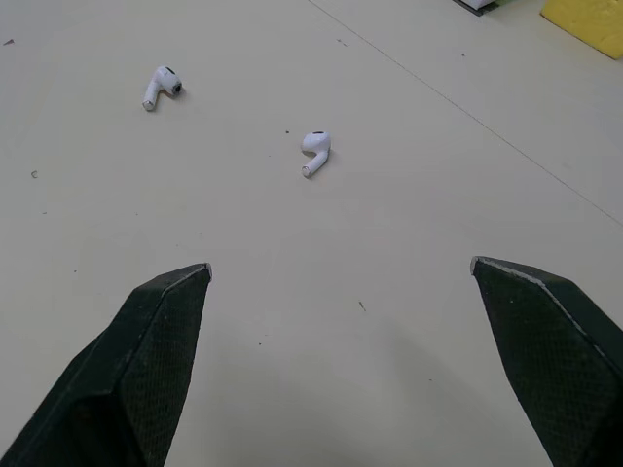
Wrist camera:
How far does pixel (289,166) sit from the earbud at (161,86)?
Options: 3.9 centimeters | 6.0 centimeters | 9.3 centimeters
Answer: 9.3 centimeters
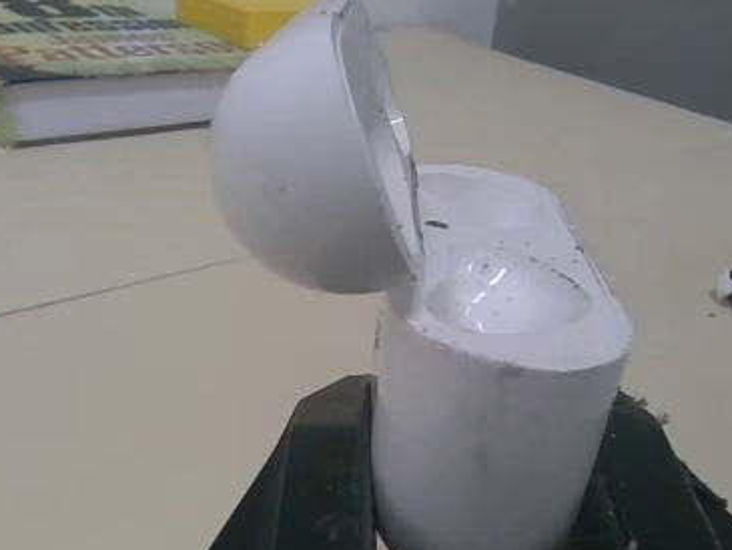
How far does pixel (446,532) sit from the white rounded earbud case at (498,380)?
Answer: 1.7 centimeters
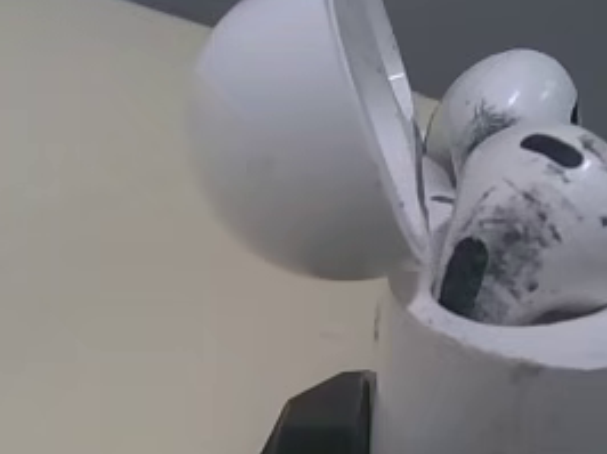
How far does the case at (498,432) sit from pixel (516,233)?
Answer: 1.4 centimeters
